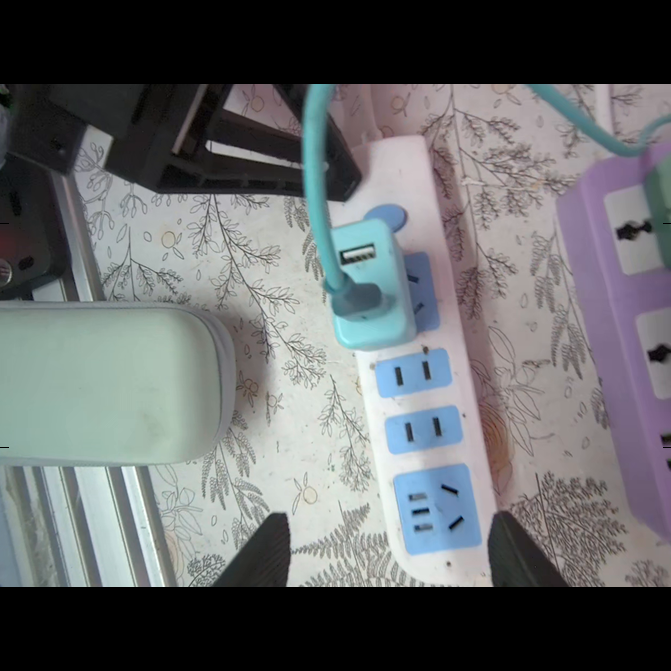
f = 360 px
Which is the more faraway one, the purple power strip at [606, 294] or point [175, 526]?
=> point [175, 526]
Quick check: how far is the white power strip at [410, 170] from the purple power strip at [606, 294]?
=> 10.0 centimeters
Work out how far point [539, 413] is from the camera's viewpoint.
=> 17.2 centimeters
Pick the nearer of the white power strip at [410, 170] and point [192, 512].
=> the white power strip at [410, 170]
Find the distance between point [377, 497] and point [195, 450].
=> 9.3 centimeters
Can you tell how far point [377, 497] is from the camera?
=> 19.3 centimeters
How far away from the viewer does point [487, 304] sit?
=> 17.9 centimeters
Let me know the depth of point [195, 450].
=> 18.3 centimeters
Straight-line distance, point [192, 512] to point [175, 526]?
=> 1.4 centimeters
